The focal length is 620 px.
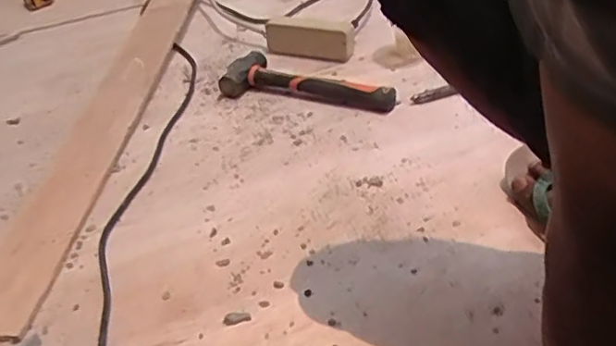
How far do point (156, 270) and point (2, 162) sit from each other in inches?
12.56

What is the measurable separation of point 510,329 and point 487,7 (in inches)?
12.30

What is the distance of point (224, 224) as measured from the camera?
0.748 meters

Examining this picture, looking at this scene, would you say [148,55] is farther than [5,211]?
Yes

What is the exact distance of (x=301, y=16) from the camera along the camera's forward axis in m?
1.237

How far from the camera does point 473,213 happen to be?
737mm

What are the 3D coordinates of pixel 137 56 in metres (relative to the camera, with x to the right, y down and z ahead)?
(-0.291, -0.198, 1.052)

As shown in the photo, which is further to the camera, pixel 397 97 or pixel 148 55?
pixel 148 55

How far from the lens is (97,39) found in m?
1.144

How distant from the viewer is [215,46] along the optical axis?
1107 mm

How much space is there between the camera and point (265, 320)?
2.062ft

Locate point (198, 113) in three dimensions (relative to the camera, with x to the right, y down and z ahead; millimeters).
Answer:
(-168, -92, 947)

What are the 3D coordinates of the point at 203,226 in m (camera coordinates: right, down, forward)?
(-0.128, 0.065, 0.753)

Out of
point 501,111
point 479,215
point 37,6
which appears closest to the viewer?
point 501,111

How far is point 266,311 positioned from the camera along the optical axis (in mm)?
638

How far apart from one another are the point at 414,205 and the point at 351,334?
0.698 ft

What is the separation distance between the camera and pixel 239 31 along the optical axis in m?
1.163

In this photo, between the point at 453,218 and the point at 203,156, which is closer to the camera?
the point at 453,218

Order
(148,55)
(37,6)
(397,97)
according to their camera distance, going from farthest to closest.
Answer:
1. (37,6)
2. (148,55)
3. (397,97)

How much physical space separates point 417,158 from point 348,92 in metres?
0.197

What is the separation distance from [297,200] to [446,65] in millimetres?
348

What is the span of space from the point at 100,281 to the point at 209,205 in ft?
0.541

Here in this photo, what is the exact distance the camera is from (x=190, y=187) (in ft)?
2.658
